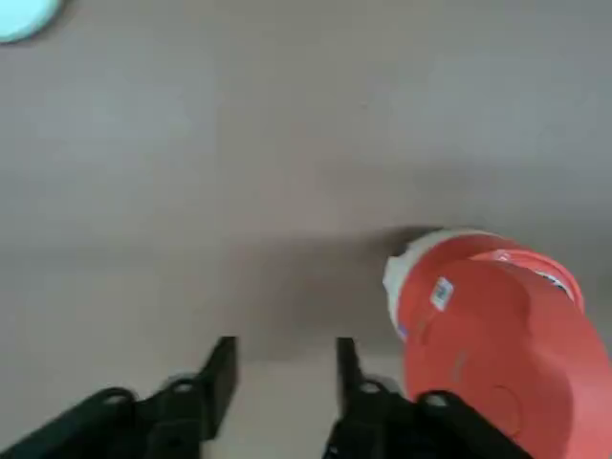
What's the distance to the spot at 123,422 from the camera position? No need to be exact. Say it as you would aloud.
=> Four inches
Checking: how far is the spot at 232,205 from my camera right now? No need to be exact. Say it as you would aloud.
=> Nineteen inches
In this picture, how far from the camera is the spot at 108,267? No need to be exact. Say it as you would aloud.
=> Nineteen inches
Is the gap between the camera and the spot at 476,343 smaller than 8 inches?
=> No
